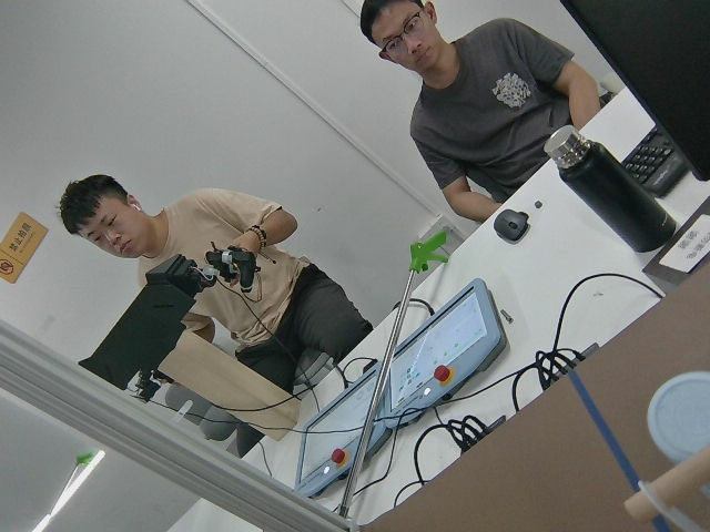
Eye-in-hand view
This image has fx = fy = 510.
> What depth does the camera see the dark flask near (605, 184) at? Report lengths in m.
0.71 metres.
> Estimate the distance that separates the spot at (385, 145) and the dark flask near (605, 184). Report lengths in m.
1.76 metres.
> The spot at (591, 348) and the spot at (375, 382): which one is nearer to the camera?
The spot at (591, 348).
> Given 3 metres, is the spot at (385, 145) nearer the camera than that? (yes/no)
Yes.
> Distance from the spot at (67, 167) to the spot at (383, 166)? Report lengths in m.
1.49 metres.
